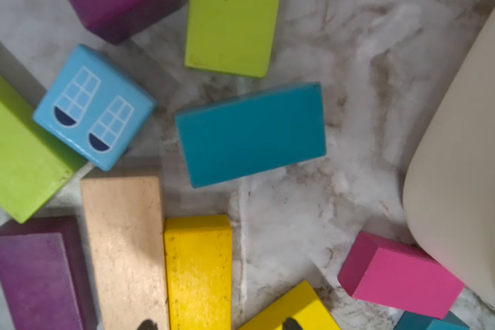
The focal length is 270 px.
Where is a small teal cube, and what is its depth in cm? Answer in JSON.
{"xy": [94, 108], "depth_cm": 8.7}
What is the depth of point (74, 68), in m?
0.083
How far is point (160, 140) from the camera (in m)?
0.112
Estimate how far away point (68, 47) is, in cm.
9.8
